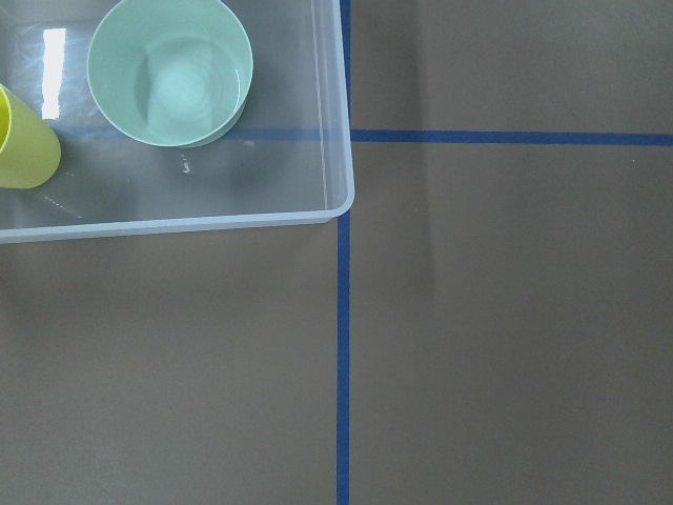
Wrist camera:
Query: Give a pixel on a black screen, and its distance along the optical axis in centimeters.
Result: No black screen in this image
Query: Let me know the depth of the spot at (341, 103).
Result: 30.3 cm
Query: How far is the spot at (286, 317) to the cup at (23, 141)?
Result: 22.4 cm
Query: Estimate the real-world distance between the bowl at (168, 67) and the spot at (396, 138).
Result: 19.3 cm
